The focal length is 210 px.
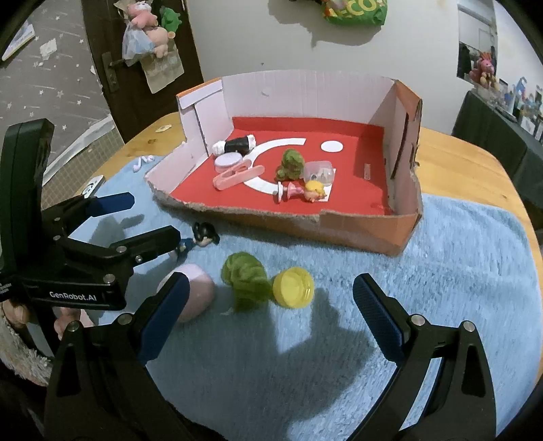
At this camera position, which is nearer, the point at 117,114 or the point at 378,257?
the point at 378,257

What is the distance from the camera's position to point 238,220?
0.633 feet

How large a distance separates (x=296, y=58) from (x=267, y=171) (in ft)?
3.94

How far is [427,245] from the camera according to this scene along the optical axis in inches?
6.24

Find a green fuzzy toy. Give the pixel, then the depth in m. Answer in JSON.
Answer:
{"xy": [246, 278], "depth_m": 0.146}

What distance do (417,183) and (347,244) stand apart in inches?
3.22

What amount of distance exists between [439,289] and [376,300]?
0.358 feet

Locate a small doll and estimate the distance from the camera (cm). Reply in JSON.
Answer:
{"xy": [308, 192], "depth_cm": 20.3}

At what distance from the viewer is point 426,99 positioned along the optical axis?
828 millimetres

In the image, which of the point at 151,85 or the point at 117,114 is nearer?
the point at 117,114

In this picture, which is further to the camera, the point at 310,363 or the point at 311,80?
the point at 311,80

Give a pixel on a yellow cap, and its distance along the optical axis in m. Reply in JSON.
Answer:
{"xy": [294, 286], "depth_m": 0.142}

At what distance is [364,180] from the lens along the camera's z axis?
22.4 cm

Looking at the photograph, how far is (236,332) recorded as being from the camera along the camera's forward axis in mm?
140

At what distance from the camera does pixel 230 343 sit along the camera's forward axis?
13.5 cm

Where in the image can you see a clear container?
(319, 173)

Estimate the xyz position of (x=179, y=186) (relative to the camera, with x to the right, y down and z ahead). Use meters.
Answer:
(-0.123, -0.041, 0.266)

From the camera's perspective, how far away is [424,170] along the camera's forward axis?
24.1 cm

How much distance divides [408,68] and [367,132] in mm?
1058

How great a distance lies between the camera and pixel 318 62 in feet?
3.24

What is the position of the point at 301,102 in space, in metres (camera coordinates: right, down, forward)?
(0.050, -0.177, 0.289)
